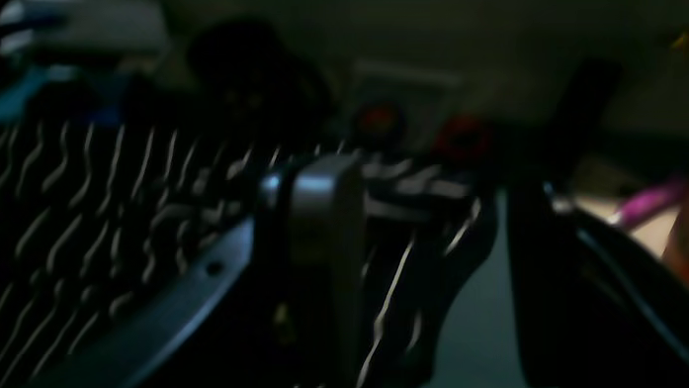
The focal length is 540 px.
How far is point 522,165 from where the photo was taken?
1.426 feet

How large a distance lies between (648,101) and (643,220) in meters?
0.13

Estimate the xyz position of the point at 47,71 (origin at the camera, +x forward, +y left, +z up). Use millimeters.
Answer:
(655, 319, 134)

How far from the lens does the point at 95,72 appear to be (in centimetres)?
60.1

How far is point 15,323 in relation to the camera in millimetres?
456

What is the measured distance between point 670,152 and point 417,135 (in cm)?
21.3

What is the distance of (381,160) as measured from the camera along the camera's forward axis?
0.47 metres

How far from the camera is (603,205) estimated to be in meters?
0.39

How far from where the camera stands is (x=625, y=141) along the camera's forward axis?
0.42 meters

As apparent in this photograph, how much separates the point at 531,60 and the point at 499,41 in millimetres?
36

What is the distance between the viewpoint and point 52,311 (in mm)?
452

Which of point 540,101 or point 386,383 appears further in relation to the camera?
point 540,101

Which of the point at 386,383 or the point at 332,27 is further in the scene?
the point at 332,27

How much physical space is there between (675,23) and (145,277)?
0.49 metres

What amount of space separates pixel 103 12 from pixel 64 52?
0.06 meters

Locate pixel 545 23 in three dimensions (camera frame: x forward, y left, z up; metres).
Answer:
(0.476, -0.184, 0.156)

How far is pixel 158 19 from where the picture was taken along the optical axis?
2.109 feet

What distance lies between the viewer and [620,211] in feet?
1.27

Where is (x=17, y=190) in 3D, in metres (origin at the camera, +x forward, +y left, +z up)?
(0.532, 0.285, 0.003)

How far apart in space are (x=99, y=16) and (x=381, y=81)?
0.34 m
